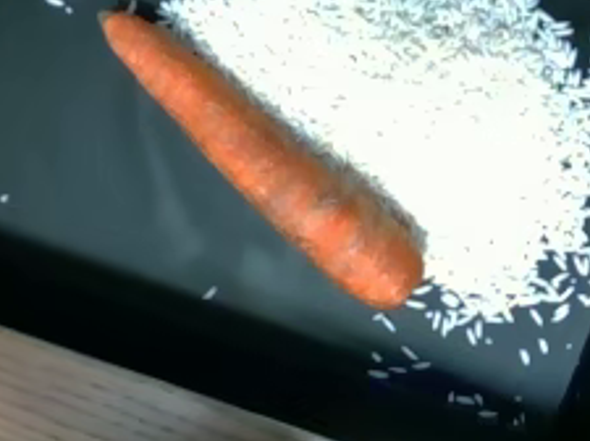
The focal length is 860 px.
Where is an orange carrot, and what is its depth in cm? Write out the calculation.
Location: (258, 190)
Edges: (105, 11), (413, 285)
Size in pixels = sqrt((413 - 105)^2 + (285 - 11)^2) = 412 px
Real size ≈ 13.4 cm
Depth = focal length * real size / size in pixels = 860 * 13.4 / 412 = 28.0 cm
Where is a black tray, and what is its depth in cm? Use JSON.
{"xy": [32, 38], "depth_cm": 29.3}
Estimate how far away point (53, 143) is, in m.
0.298
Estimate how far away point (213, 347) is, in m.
0.298
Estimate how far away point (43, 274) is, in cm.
30.4
